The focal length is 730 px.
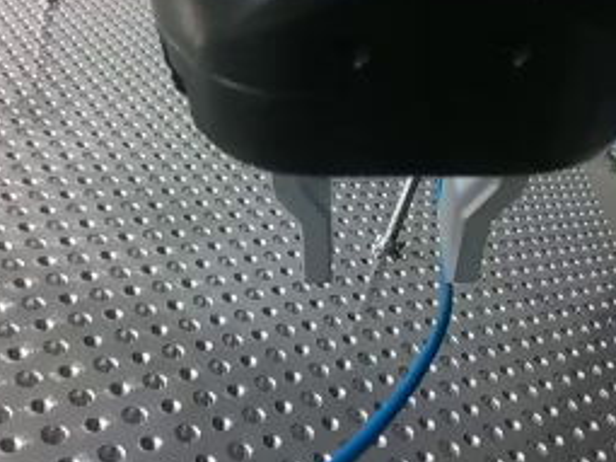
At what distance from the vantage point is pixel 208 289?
346 millimetres

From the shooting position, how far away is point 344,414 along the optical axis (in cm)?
29.6

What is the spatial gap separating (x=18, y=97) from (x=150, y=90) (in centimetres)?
10.3

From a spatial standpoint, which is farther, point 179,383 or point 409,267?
point 409,267

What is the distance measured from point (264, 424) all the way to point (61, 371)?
0.08 meters

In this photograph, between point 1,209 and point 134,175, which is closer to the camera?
point 1,209

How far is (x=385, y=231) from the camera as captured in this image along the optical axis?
45.7 cm

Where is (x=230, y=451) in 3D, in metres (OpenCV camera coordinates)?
(-0.028, 0.080, 0.266)

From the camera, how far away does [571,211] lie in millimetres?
585

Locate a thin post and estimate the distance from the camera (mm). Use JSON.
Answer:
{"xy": [399, 218], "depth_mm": 428}

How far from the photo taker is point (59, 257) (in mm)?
335

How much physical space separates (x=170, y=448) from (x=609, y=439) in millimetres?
204

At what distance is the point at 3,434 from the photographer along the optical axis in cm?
24.3

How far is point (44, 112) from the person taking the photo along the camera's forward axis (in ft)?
1.51

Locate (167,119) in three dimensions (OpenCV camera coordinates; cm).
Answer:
(-9.6, -7.6, 50.8)

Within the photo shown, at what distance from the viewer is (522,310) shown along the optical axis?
1.369 ft

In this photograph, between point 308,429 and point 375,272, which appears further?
point 375,272

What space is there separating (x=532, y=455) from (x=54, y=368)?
19.7 cm
